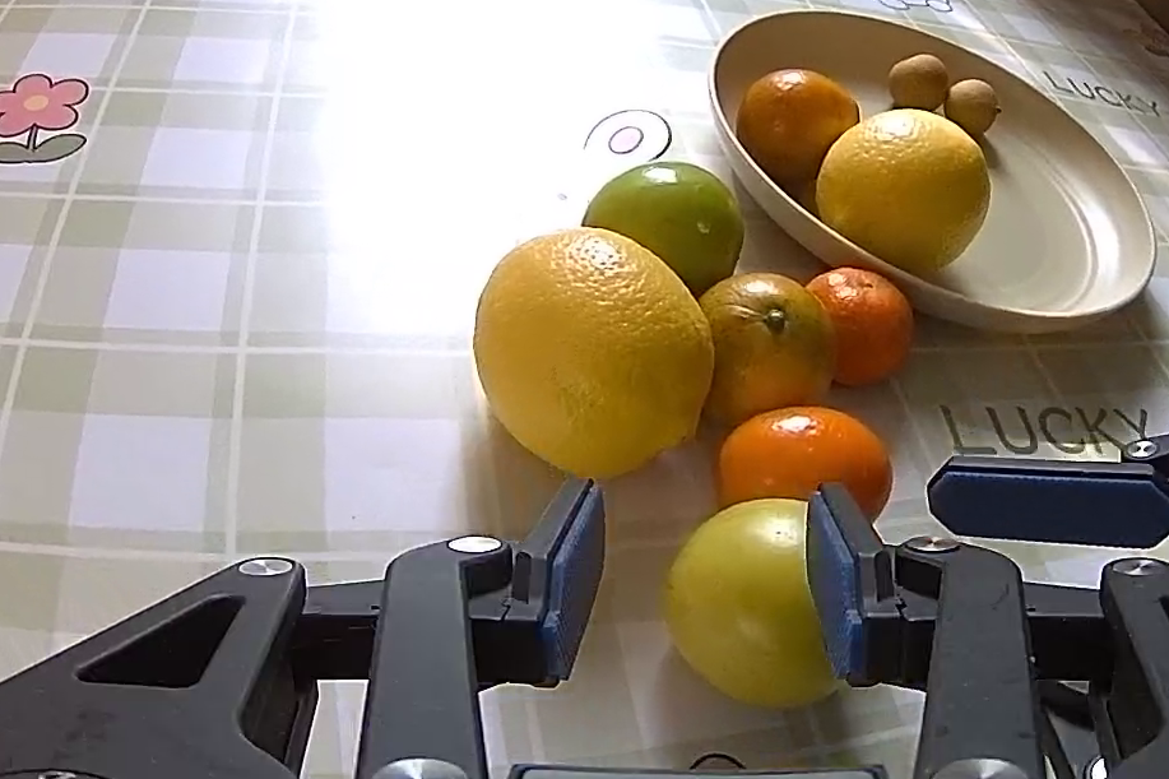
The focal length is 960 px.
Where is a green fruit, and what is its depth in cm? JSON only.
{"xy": [680, 213], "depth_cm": 26.3}
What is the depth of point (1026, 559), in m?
0.256
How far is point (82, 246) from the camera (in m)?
0.238
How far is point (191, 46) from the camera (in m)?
0.322
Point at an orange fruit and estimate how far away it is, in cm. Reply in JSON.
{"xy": [779, 454], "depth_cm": 22.1}
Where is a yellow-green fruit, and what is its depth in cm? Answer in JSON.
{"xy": [588, 339], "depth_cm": 20.9}
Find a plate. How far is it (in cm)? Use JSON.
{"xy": [1062, 247], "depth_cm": 37.4}
